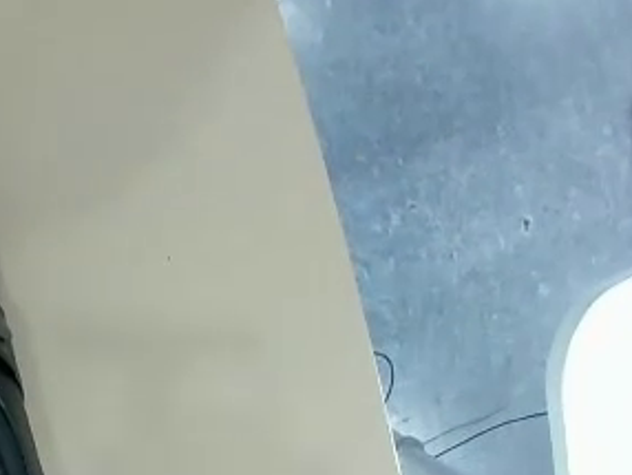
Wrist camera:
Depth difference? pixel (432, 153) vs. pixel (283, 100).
1.06 m.
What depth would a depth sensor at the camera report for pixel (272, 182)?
0.35 m.
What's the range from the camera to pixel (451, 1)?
1.41 m.
